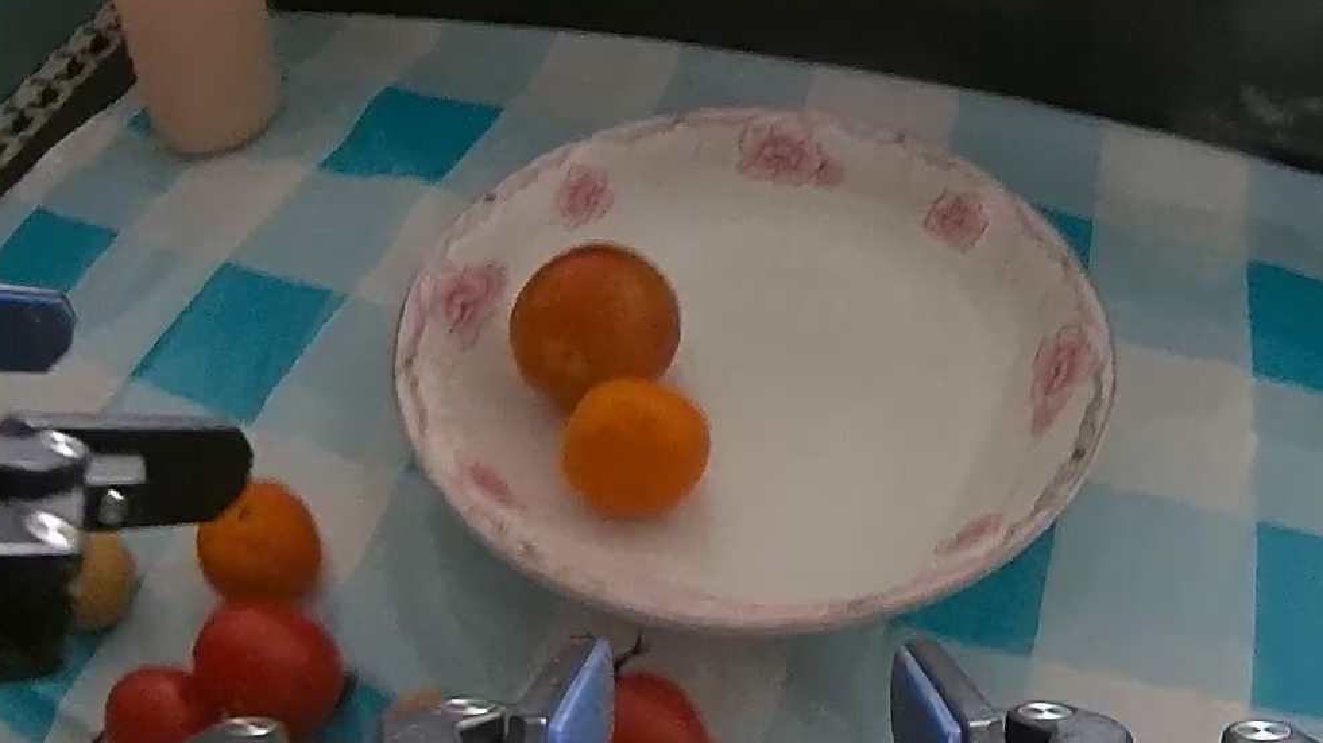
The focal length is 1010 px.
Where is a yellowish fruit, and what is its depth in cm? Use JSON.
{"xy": [104, 581], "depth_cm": 20.6}
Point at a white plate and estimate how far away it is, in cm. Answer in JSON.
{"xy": [1068, 356], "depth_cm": 24.3}
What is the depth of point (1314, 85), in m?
0.298
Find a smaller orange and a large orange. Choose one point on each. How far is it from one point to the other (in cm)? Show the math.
Smaller orange: pixel (637, 447), depth ≈ 21.8 cm
Large orange: pixel (596, 325), depth ≈ 23.1 cm
Gap in the image plane ≈ 3.0 cm
Depth gap = 23.1 - 21.8 = 1.3 cm
Straight-line distance = √(gap in the image plane² + depth gap²) = √(3.0² + 1.3²) = 3.3 cm
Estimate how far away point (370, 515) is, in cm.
24.0
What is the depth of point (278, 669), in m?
0.187
